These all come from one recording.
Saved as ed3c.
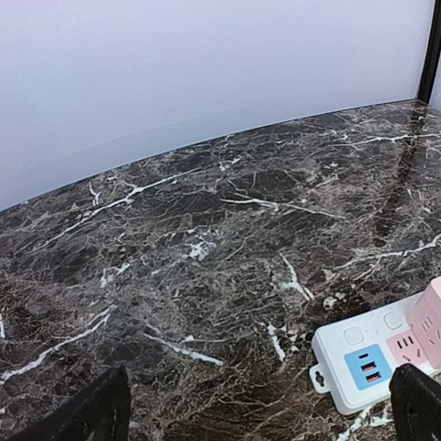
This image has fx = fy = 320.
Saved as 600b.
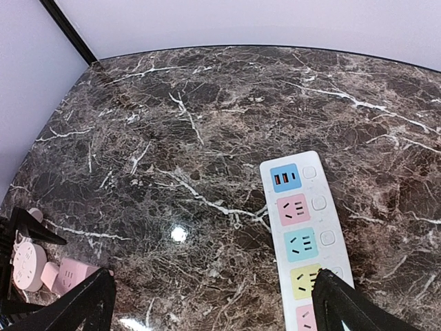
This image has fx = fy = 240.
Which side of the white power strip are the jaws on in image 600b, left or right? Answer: left
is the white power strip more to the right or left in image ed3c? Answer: right
